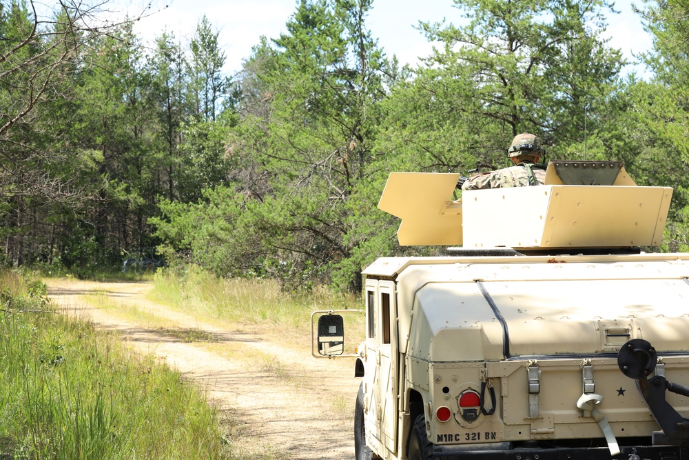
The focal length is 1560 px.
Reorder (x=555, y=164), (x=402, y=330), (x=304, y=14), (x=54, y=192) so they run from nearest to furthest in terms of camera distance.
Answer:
(x=402, y=330) → (x=555, y=164) → (x=54, y=192) → (x=304, y=14)

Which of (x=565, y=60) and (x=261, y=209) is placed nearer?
(x=565, y=60)

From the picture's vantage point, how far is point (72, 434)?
10.9m

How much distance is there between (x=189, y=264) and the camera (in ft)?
170

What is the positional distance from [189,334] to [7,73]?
1262 cm

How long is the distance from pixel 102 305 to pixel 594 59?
15543mm

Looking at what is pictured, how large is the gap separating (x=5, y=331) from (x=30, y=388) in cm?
391

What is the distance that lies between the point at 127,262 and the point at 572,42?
50.3 meters

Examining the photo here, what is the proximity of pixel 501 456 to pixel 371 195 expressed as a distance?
24.5 metres

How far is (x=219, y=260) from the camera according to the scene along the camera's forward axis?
128 feet

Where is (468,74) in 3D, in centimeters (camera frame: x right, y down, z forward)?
(233, -292, 2937)

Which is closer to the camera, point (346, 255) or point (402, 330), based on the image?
point (402, 330)

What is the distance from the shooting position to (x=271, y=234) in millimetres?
36469

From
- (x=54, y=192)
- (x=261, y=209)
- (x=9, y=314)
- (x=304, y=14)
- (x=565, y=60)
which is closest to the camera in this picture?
(x=9, y=314)

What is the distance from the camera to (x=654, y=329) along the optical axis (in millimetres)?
8117

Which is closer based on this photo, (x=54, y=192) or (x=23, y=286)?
(x=54, y=192)

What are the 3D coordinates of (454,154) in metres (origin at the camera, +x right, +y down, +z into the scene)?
(2.04, -1.40, 29.05)

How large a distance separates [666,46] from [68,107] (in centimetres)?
4006

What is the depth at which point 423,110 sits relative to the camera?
30797 mm

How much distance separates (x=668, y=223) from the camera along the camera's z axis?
29.1 metres

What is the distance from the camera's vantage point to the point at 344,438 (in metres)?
16.0

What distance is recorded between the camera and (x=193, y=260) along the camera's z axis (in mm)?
50781

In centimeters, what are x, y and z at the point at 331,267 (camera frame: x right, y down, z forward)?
(-30, 88, 3694)
